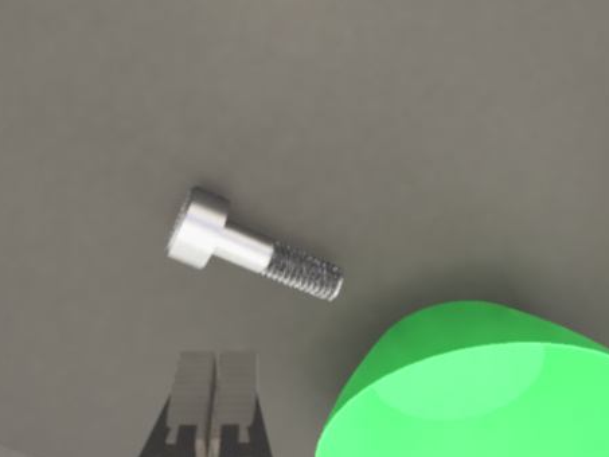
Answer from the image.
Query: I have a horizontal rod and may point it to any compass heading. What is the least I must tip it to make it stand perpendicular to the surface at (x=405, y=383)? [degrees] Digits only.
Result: 90
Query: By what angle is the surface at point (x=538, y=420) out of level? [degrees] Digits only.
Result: 58
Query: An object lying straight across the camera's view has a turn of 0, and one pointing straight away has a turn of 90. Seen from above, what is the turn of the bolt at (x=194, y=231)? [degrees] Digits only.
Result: 29
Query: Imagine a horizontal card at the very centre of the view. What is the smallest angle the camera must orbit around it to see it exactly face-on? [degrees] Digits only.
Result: 34
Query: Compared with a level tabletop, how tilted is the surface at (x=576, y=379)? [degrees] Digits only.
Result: 58
